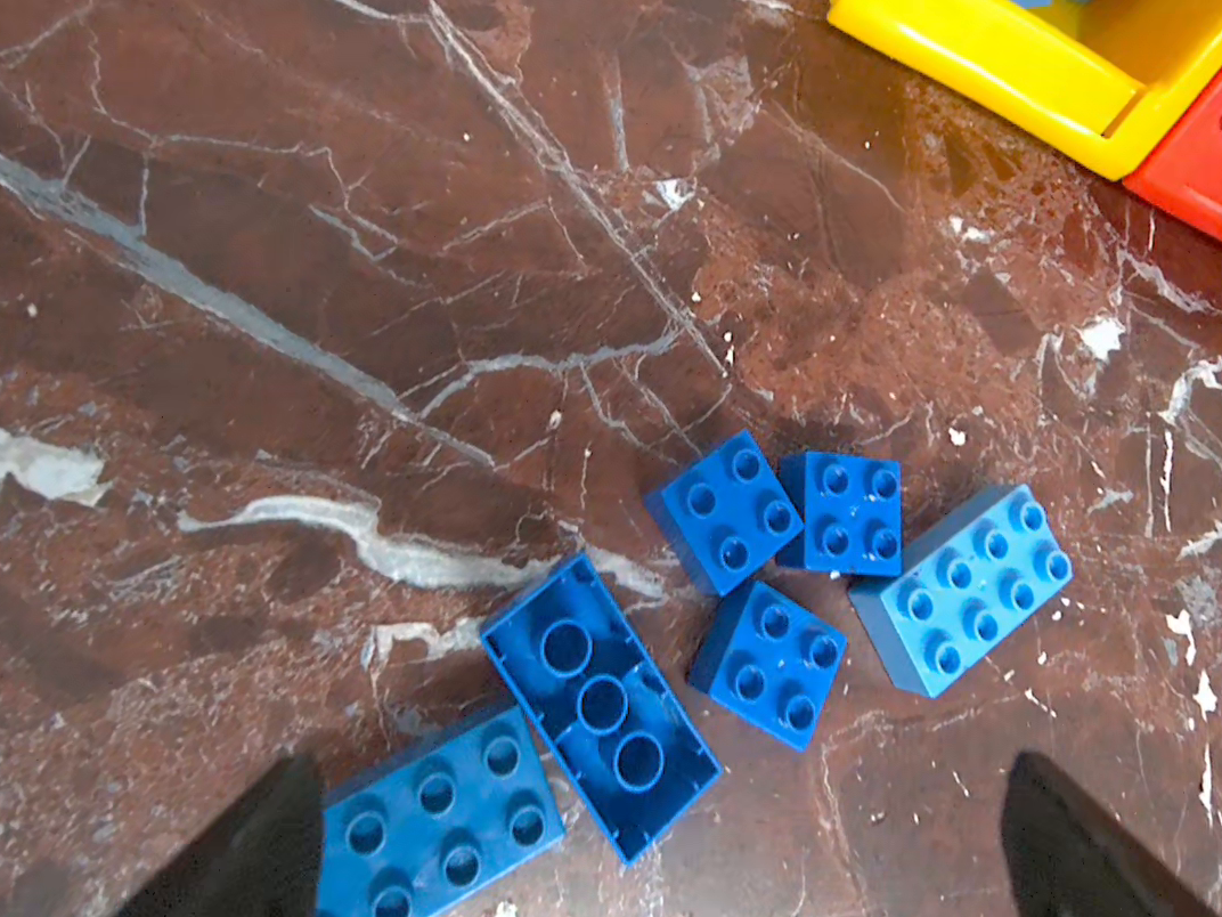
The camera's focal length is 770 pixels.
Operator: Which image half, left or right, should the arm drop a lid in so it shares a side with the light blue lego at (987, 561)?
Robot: Right.
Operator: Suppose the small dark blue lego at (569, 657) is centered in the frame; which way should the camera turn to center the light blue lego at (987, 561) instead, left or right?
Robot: Right.
